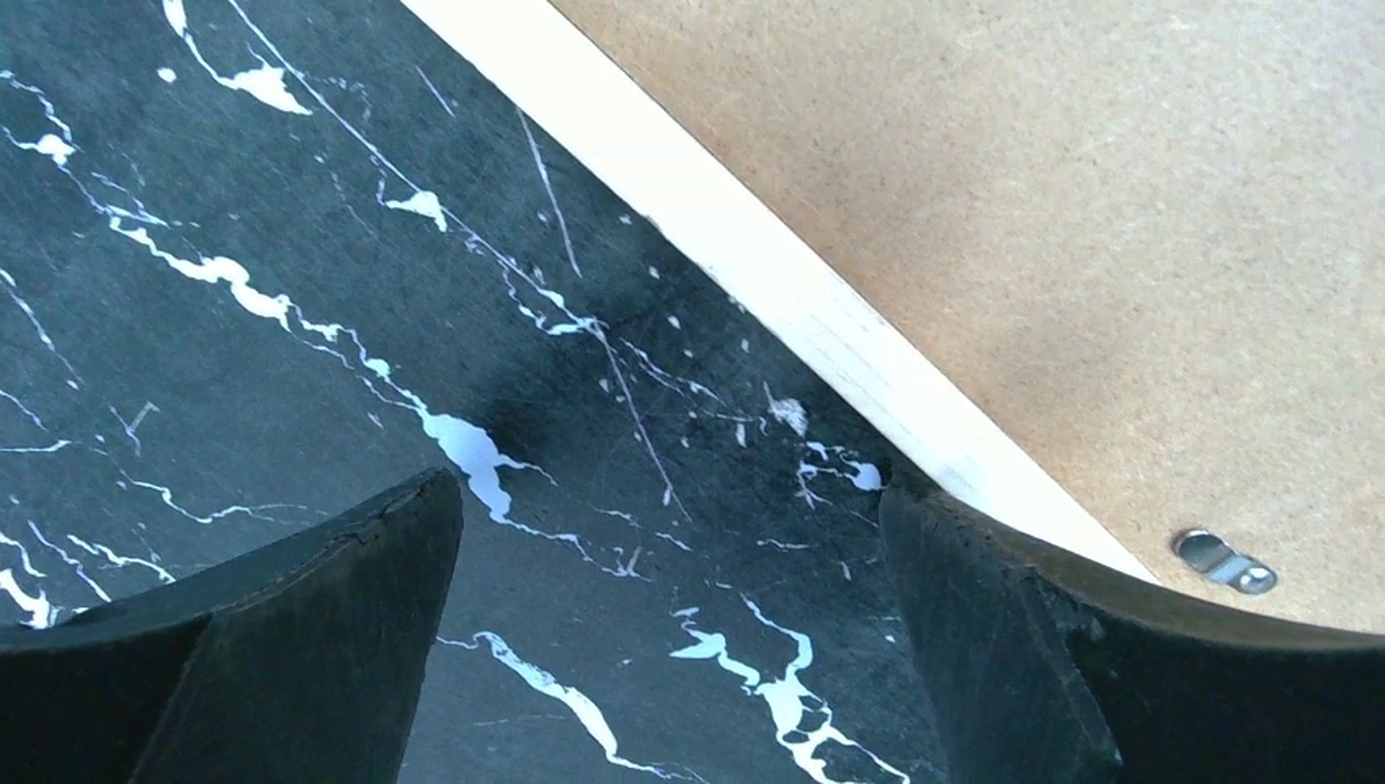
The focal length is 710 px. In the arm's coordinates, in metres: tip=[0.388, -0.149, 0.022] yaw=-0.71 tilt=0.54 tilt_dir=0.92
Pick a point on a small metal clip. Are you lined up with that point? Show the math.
Small metal clip: pixel (1229, 567)
Spot straight below the gripper: (669, 476)
Offset right in the picture ≈ 0.116 m
Offset up in the picture ≈ -0.014 m
Picture right, in the arm's axes = (cos(yaw), sin(yaw)) = (cos(-0.71), sin(-0.71)) = (0.758, -0.652)
Picture up, in the arm's axes = (-sin(yaw), cos(yaw)) = (0.652, 0.758)
Move = offset right * picture right + offset up * picture up = 0.116 * (0.758, -0.652) + (-0.014) * (0.652, 0.758) = (0.079, -0.086) m
New position = tip + move = (0.388, -0.149) + (0.079, -0.086) = (0.467, -0.235) m
Length of the move = sqrt(0.079^2 + (-0.086)^2) = 0.117 m
Lined up (within 0.02 m)? 0.117 >= 0.02, so no
